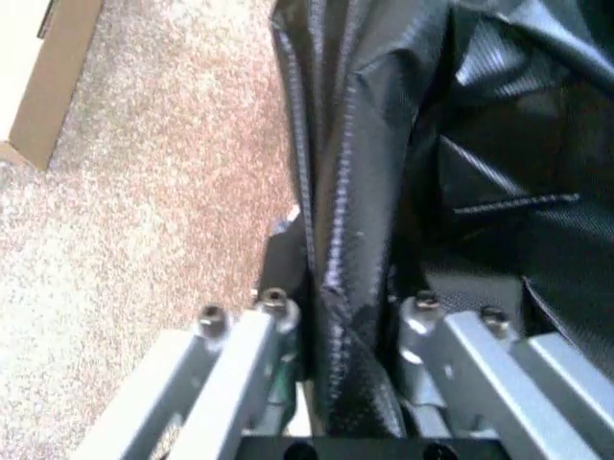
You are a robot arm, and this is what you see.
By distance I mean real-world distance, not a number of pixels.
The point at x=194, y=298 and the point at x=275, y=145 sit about 5.9 in from each other.
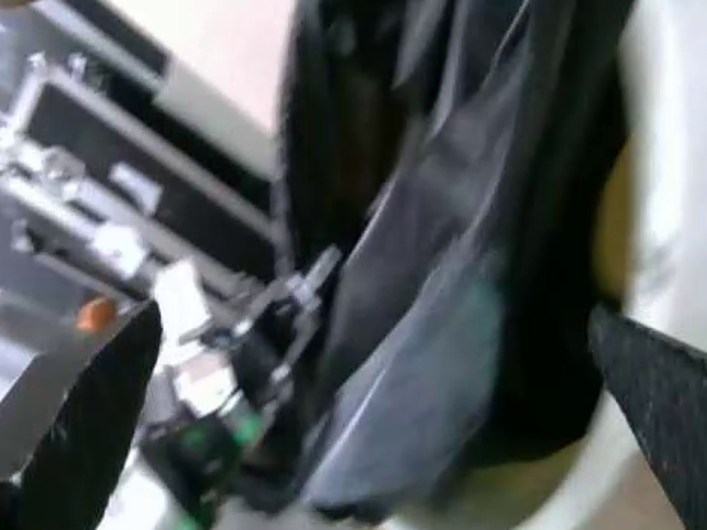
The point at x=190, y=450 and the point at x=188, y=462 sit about 0.2 in from each other.
